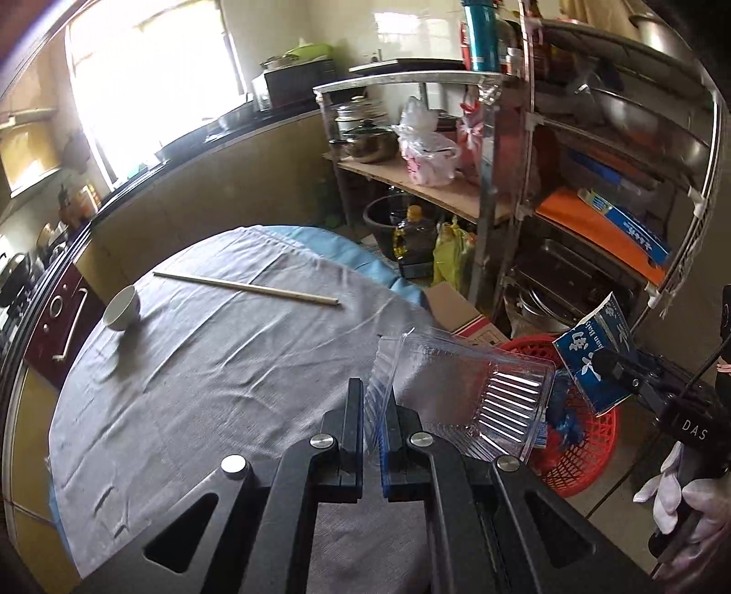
Please tell me the depth of the spot at pixel <225, 270> as seen from the camera. Roughly is fine.
About 0.51m.

Straight-line distance, the spot at pixel <278, 476> to the spot at pixel <225, 270>? Roughly is fine.
About 0.53m.

From this vantage point, how far off is the spot at pixel <539, 191>? Roughly is fine.
About 0.48m.

Is the separation between the spot at pixel <395, 105> and the camera under 0.6m?
No.

How much more distant from the viewpoint is the spot at pixel <297, 305> than the spot at pixel <278, 476>? Roughly is fine.
About 0.35m.

Are the camera and the spot at pixel <362, 227> separated by more than 0.6m?
Yes.

At what distance from the camera does the spot at pixel <288, 375> appear? Roughly is fine.
About 0.33m.

